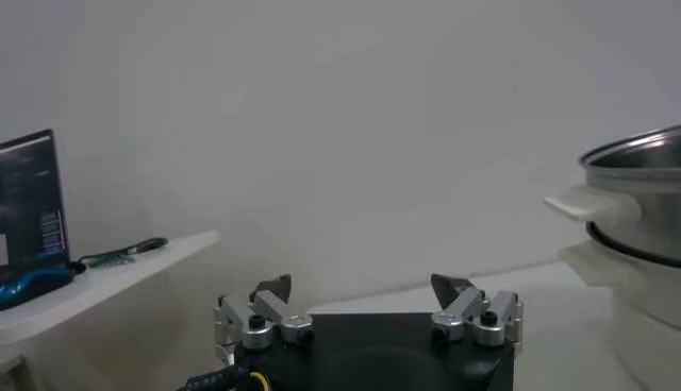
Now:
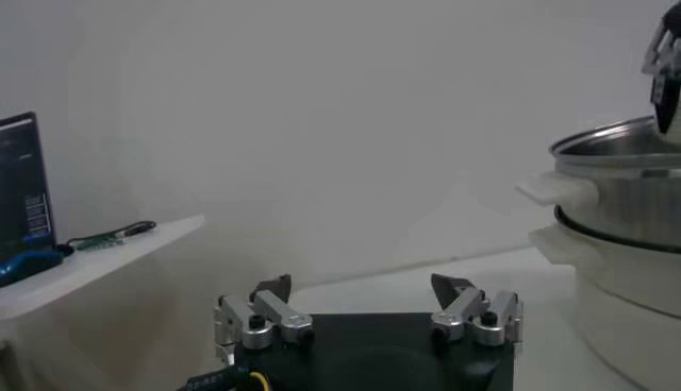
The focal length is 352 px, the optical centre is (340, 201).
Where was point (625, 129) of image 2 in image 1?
[663, 137]
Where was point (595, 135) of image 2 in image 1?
[630, 144]
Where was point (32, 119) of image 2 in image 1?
[50, 136]
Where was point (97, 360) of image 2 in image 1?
[109, 378]
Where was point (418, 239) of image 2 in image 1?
[436, 254]
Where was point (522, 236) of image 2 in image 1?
[546, 251]
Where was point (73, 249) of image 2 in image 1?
[85, 266]
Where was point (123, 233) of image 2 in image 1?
[135, 249]
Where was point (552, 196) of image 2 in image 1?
[587, 211]
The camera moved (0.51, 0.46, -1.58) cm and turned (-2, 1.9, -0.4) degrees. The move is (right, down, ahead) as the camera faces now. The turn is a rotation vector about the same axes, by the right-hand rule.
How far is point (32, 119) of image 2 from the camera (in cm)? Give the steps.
Match in image 1: (50, 136)
Lens distortion: small
Corrected for the turn = (50, 136) rotated by (2, -1.9, 0.4) degrees = (28, 119)
Shift in x = 28 − 32 = -4 px, too small to triangulate
Estimated depth ≈ 64.3 cm
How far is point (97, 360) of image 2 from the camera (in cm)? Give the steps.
Match in image 1: (109, 378)
Lens distortion: small
Corrected for the turn = (109, 378) rotated by (2, -1.9, 0.4) degrees = (95, 365)
Shift in y = 365 − 360 = 5 px, too small to triangulate
Estimated depth ≈ 89.7 cm
